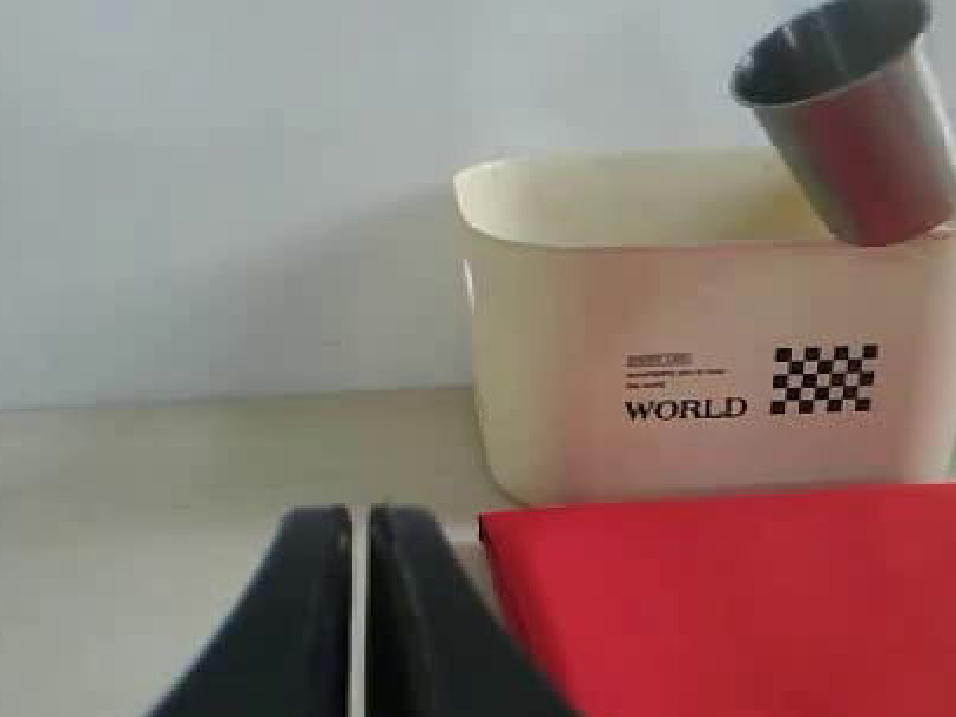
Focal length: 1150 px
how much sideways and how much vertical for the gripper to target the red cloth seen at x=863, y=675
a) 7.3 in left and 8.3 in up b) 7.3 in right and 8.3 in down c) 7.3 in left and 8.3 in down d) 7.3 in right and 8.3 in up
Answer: b
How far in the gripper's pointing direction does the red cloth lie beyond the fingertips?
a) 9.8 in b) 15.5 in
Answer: a
